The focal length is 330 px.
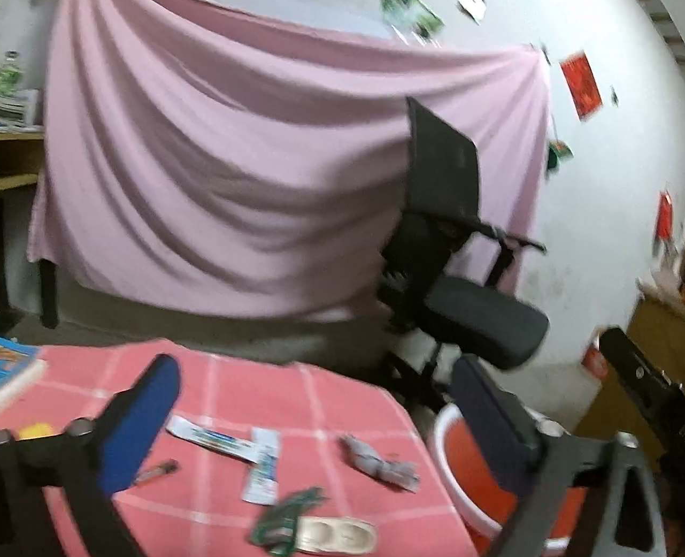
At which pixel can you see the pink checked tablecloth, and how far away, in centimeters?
[341,385], 36.6 centimeters

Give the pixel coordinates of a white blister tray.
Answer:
(337,536)

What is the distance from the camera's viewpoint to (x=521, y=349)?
630 millimetres

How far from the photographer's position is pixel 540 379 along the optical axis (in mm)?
1575

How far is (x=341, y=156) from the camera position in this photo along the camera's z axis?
3.143 feet

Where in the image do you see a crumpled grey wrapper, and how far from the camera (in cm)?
(379,460), 25.7 cm

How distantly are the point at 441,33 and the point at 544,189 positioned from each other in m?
0.816

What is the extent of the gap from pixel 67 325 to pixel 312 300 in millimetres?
960

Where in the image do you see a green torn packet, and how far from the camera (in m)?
(288, 518), 0.164 m

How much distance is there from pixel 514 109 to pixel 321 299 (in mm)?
1061

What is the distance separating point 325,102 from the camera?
88.6cm

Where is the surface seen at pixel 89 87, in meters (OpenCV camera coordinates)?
(-0.724, -0.555, 0.618)

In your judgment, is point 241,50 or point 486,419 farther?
point 241,50

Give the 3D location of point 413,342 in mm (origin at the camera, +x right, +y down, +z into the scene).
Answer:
(300, 269, 1340)

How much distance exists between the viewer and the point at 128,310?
0.964 meters

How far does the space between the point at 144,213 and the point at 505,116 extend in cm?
132.7

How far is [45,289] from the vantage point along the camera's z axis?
32.31 inches

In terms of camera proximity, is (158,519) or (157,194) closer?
(158,519)

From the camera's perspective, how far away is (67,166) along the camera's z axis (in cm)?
66.1

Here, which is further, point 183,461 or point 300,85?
point 300,85

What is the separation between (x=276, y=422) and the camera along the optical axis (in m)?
0.284
